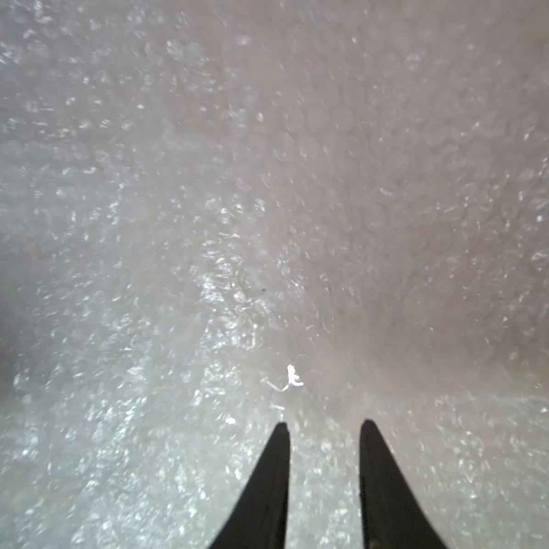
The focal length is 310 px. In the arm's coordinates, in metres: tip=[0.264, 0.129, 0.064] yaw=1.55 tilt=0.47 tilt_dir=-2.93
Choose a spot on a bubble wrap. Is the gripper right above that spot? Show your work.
Bubble wrap: at (433, 201)
Going straight down, the gripper lands at: (331, 382)
Error right in the picture ≈ 0.046 m
Error up in the picture ≈ 0.080 m
Picture right, in the arm's axes = (cos(yaw), sin(yaw)) = (cos(1.55), sin(1.55)) = (0.021, 1.000)
Picture up, in the arm's axes = (-sin(yaw), cos(yaw)) = (-1.000, 0.021)
Move = error right × picture right + error up × picture up = 0.046 × (0.021, 1.000) + 0.080 × (-1.000, 0.021) = (-0.079, 0.048) m
New position = tip + move = (0.264, 0.129) + (-0.079, 0.048) = (0.185, 0.177) m
Length of the move = √((-0.079)² + 0.048²) = 0.092 m
Lined up (within 0.02 m)? 0.092 ≥ 0.02, so no
